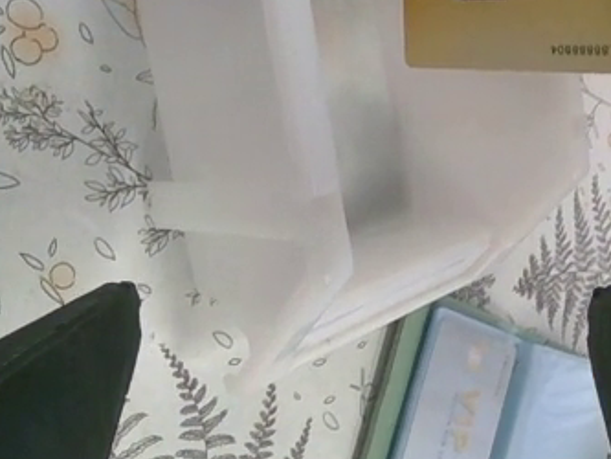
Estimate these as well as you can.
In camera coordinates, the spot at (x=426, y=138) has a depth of 0.295 m.
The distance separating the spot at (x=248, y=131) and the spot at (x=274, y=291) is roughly 0.041 m.
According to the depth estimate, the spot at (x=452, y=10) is 0.239 m from the camera.
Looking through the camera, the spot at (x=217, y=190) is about 0.212 m away.
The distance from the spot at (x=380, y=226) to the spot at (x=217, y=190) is 0.105 m.
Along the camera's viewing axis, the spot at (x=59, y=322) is 0.124 m out.
